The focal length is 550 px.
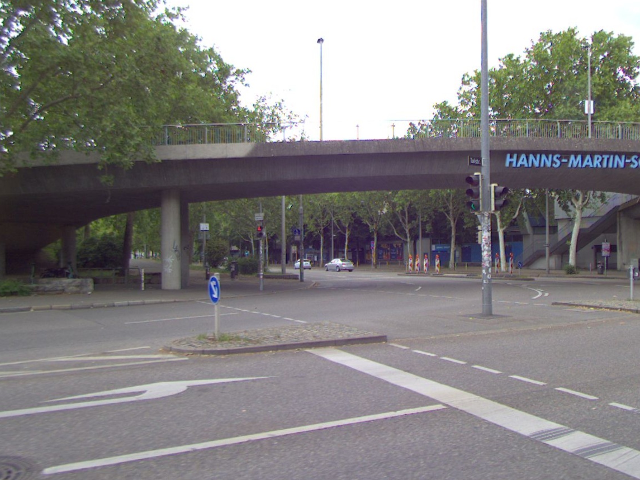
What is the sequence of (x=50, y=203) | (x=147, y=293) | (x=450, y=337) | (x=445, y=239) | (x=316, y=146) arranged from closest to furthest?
(x=450, y=337)
(x=147, y=293)
(x=316, y=146)
(x=50, y=203)
(x=445, y=239)

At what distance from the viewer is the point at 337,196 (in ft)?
253

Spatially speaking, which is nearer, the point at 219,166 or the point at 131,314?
the point at 131,314

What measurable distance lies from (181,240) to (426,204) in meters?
39.8

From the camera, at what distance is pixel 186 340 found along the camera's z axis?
319 inches

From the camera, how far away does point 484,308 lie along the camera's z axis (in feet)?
40.1

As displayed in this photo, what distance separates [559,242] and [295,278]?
39228mm

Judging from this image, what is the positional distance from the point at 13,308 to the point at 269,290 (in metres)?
9.42

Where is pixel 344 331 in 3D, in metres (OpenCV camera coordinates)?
(0.40, 1.45, 9.00)

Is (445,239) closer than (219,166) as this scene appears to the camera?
No

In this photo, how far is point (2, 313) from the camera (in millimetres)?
13783

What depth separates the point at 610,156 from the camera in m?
25.1

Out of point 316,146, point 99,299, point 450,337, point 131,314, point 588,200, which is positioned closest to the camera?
point 450,337

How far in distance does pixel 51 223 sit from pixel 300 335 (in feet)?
105

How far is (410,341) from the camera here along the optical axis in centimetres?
864

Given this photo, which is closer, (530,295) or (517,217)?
(530,295)

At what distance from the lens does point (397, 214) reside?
6775 cm

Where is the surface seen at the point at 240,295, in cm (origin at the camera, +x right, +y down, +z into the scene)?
(-274, 186, 1919)

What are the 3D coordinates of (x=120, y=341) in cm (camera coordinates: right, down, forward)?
(-309, 152, 871)

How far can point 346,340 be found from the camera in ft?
28.6

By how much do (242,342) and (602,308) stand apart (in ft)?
30.7

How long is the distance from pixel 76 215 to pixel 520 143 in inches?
989

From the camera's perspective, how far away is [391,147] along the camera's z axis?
23.6 metres
